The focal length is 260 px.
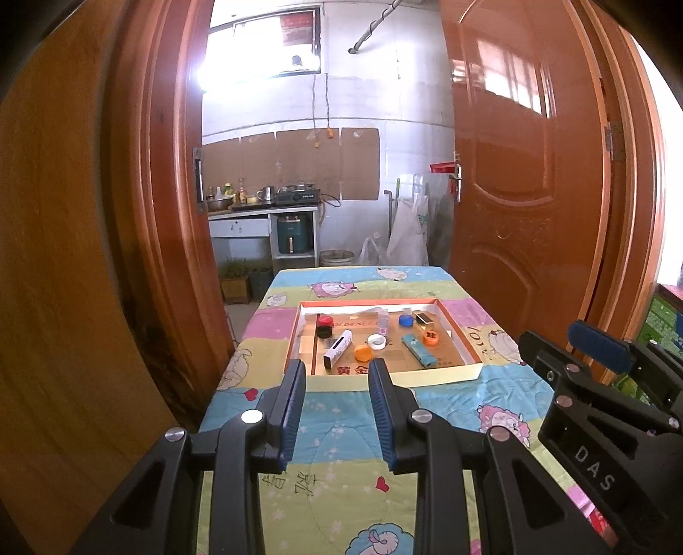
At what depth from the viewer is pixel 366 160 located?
6.667 ft

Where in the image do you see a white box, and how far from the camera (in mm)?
[337, 352], 410 mm

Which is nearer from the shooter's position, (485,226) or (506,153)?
(506,153)

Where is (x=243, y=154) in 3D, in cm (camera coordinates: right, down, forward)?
(-85.5, -128.2, 196.8)

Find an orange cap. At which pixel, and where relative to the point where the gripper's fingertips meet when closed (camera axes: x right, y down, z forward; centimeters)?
(363, 352), offset (3.9, 5.2, 28.6)

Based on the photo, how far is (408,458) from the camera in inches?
2.57

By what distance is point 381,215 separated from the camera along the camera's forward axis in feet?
7.21

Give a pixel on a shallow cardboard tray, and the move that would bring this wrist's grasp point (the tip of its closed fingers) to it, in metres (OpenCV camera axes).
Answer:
(440, 376), offset (0.147, 0.078, 0.220)

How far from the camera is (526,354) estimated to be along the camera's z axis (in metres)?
0.11

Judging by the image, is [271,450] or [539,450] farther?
[539,450]

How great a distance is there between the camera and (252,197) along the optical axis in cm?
208.7

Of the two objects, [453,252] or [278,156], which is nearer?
[453,252]

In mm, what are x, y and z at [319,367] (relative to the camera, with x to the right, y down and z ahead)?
(-32, 109, 404)

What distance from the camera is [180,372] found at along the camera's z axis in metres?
0.29

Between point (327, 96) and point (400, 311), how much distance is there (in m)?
2.17

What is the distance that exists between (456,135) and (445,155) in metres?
1.24

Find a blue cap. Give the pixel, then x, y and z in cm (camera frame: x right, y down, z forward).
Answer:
(406,320), at (13.2, 4.3, 50.5)

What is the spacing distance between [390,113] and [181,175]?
2249 millimetres

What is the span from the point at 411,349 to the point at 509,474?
38.7 centimetres

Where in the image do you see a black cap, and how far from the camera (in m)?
[323, 331], 0.473 m

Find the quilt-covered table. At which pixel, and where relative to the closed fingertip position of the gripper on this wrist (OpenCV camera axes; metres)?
[342, 431], offset (0.004, 0.130, 0.165)

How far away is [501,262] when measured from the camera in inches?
31.82

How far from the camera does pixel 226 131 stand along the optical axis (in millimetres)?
1862
